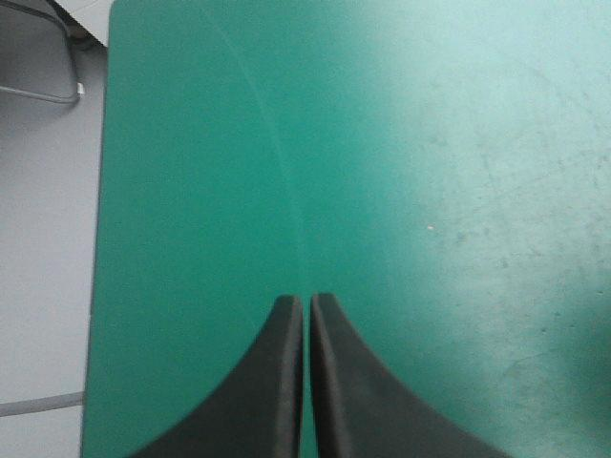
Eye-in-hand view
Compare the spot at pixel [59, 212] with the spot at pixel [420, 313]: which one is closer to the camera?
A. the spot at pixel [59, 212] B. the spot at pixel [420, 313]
B
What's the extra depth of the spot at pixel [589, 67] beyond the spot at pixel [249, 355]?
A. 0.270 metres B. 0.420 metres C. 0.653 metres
A
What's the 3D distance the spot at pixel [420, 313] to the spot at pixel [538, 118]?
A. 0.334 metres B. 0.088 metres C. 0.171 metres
C
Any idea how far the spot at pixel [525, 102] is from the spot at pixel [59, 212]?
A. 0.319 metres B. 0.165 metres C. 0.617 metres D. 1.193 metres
D
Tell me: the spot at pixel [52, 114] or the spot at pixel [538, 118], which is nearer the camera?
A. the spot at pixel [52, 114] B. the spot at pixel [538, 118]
B
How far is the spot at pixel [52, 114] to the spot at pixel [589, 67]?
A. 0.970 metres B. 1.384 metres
B
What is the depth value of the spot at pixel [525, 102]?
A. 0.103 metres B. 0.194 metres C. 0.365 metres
C
